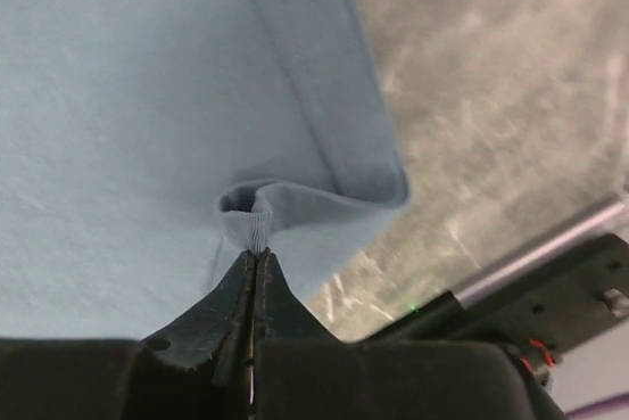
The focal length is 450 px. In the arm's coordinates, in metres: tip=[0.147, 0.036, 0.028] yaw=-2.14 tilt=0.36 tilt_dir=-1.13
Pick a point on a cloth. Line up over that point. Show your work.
Cloth: pixel (132, 112)
Going straight down, the gripper lands at: (252, 241)
Gap right in the image ≈ -0.034 m
Gap up in the image ≈ 0.048 m
Image right, in the arm's axes = (cos(yaw), sin(yaw)) = (cos(-2.14), sin(-2.14)) = (-0.539, -0.842)
Image up, in the arm's axes = (-sin(yaw), cos(yaw)) = (0.842, -0.539)
Move = gap right · image right + gap up · image up = -0.034 · (-0.539, -0.842) + 0.048 · (0.842, -0.539) = (0.059, 0.003) m
Goal = tip + move = (0.147, 0.036) + (0.059, 0.003) = (0.206, 0.039) m
Length of the move = √(0.059² + 0.003²) = 0.059 m
Already lined up (within 0.02 m)? 0.059 ≥ 0.02, so no
